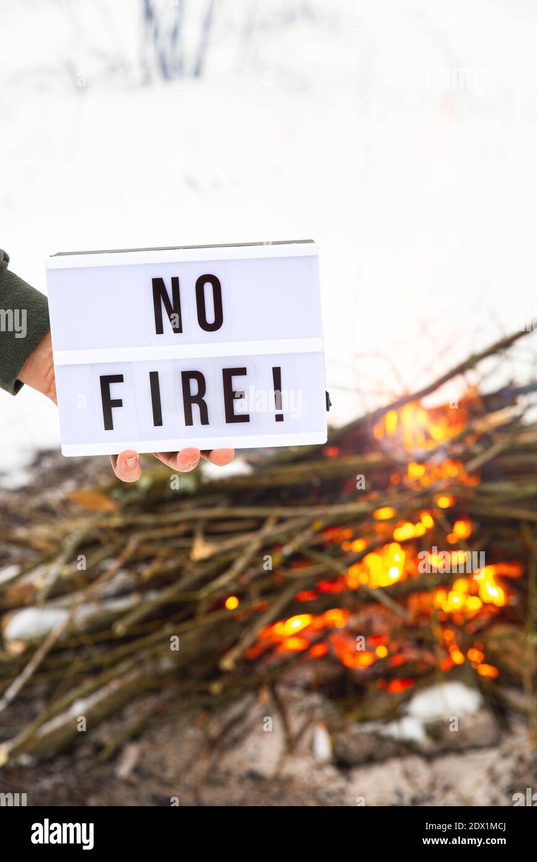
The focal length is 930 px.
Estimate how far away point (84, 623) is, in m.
1.081
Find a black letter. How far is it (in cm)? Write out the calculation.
Pixel: (167, 304)
Endpoints: (163, 278), (173, 331)
Apparent size = √((173 - 163)² + (331 - 278)²) = 54 px
True size ≈ 4.2 cm
Distance = focal length × true size / apparent size = 930 × 4.2 / 54 = 72.3 cm
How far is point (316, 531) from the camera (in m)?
1.064
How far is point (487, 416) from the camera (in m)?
1.087
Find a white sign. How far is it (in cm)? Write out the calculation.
Pixel: (189, 346)
Endpoints: (54, 349), (320, 346)
Apparent size = √((320 - 54)² + (349 - 346)²) = 266 px
True size ≈ 21.0 cm
Distance = focal length × true size / apparent size = 930 × 21.0 / 266 = 73.4 cm
